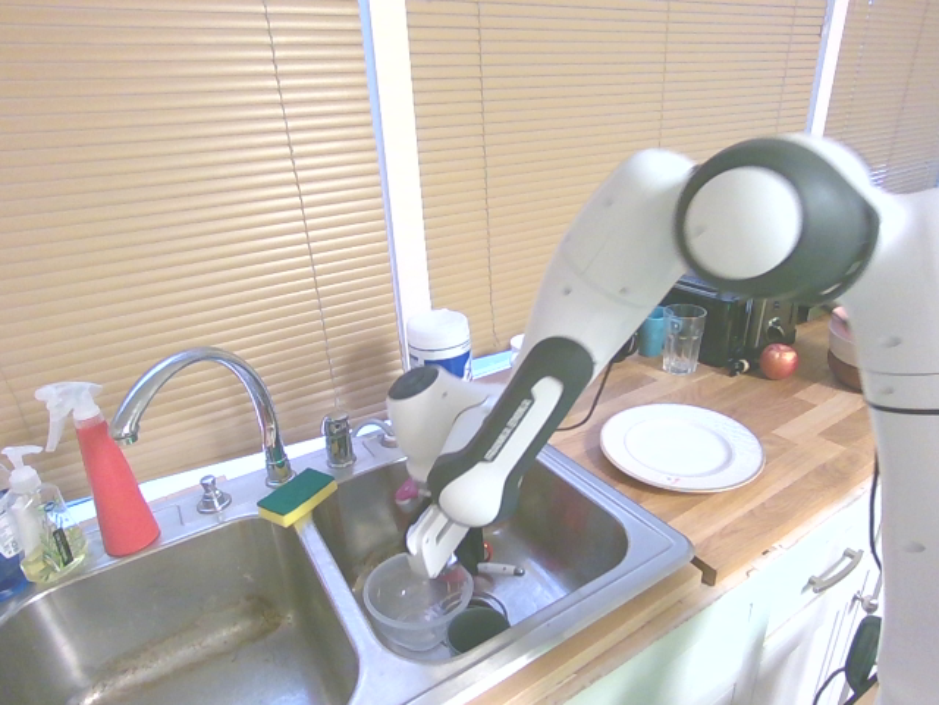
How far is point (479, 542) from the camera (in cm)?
84.2
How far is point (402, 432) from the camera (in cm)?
69.4
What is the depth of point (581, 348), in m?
0.51
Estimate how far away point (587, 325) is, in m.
0.51
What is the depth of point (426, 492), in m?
0.74
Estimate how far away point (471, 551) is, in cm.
82.6
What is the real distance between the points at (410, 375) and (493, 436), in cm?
18.3
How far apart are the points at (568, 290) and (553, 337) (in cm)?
4.3
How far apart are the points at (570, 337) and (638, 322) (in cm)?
6.5
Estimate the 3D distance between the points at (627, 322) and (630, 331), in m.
0.01
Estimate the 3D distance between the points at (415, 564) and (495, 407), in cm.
30.6
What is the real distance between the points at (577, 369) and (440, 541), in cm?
35.5
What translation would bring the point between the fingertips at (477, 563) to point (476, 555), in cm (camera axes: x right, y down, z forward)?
-0.3, -2.1, -2.8
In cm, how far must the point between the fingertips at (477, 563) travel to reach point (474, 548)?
4.8
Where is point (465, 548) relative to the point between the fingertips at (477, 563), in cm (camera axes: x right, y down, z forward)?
-1.7, -3.8, -4.6
